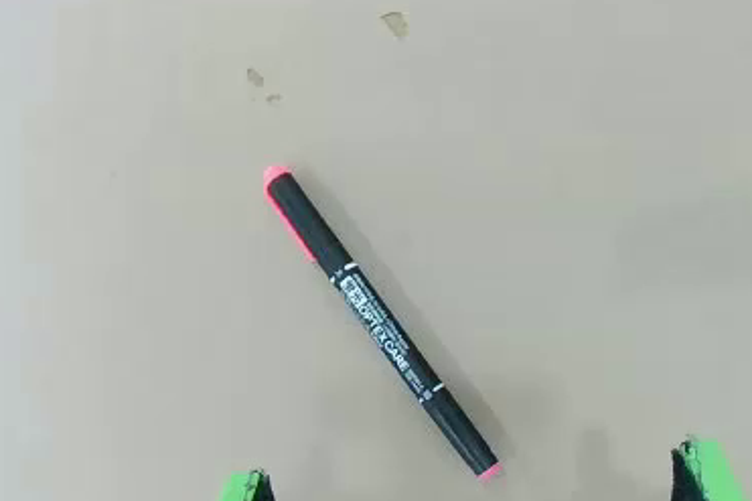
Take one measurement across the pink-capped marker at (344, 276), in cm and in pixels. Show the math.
Real span ≈ 13.8 cm
Opposite edges: (266, 168), (490, 477)
Apparent span = √((490 − 266)² + (477 − 168)²) = 382 px
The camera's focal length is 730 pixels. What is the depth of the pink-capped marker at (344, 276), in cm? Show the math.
Distance = focal length × real span / apparent span = 730 × 13.8 / 382 = 26.4 cm
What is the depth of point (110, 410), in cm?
27.0
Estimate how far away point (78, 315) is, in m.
0.277
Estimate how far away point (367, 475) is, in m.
0.250
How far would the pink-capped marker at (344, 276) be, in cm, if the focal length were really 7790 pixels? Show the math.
Distance = focal length × real span / apparent span = 7790 × 13.8 / 382 = 281.4 cm
